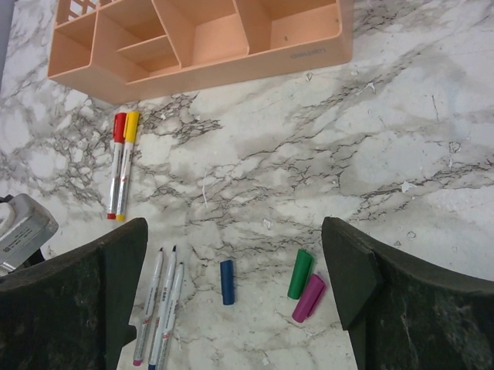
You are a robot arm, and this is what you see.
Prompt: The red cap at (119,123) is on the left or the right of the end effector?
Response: left

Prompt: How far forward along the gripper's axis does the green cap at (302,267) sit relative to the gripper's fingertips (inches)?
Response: 1.1 in

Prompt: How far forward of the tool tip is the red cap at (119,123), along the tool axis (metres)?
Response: 0.237 m

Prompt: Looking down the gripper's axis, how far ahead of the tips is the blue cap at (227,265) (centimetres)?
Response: 4.6 cm

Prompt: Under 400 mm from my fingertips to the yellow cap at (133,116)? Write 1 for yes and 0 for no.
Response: 1

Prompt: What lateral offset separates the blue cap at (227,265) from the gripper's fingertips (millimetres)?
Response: left: 13 mm

